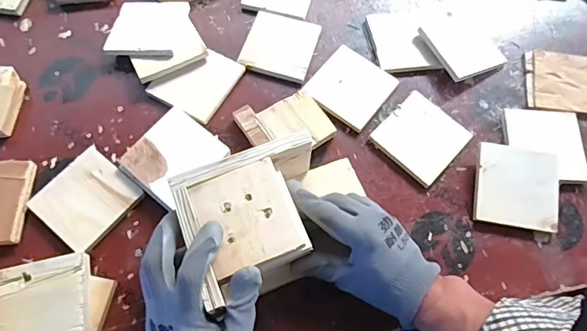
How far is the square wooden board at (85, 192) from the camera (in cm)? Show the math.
Edges: (116, 166), (53, 232)
Real size ~ 10.1 cm
Size in the image = sqrt((116 - 53)**2 + (232 - 166)**2) = 91 px
Focal length ~ 460 px
Depth = focal length * real size / size in the image = 460 * 10.1 / 91 = 51.1 cm
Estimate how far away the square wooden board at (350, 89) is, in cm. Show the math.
Edges: (323, 64), (378, 110)
Real size ~ 9.0 cm
Size in the image = sqrt((378 - 323)**2 + (110 - 64)**2) = 72 px
Depth = focal length * real size / size in the image = 460 * 9.0 / 72 = 57.5 cm
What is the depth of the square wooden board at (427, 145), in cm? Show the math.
Edges: (390, 113), (450, 163)
Real size ~ 9.5 cm
Size in the image = sqrt((450 - 390)**2 + (163 - 113)**2) = 78 px
Depth = focal length * real size / size in the image = 460 * 9.5 / 78 = 56.0 cm
